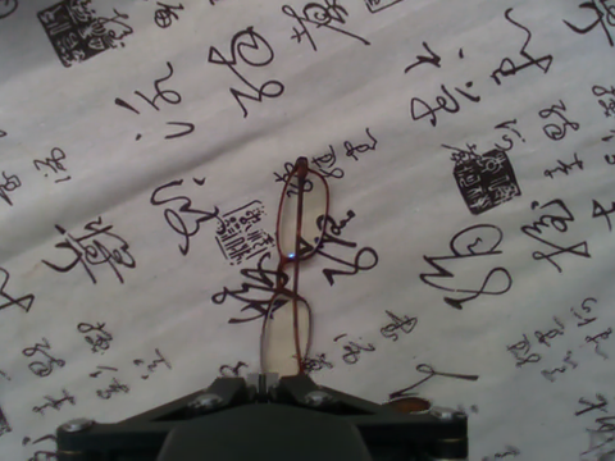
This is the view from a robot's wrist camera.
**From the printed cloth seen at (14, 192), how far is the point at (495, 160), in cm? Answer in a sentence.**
The straight-line distance between the printed cloth seen at (14, 192) and the point at (495, 160) is 26.2 cm.

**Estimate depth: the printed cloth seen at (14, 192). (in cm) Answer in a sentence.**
The printed cloth seen at (14, 192) is at a depth of 30.2 cm.

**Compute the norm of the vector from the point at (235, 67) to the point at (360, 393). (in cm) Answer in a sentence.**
Measured in 3D, the distance from the point at (235, 67) to the point at (360, 393) is 19.5 cm.

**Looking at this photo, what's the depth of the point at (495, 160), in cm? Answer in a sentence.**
The point at (495, 160) lies at roughly 32.7 cm from the camera.

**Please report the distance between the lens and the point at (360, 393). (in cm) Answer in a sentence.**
Measured from the camera, the point at (360, 393) is 33.4 cm away.

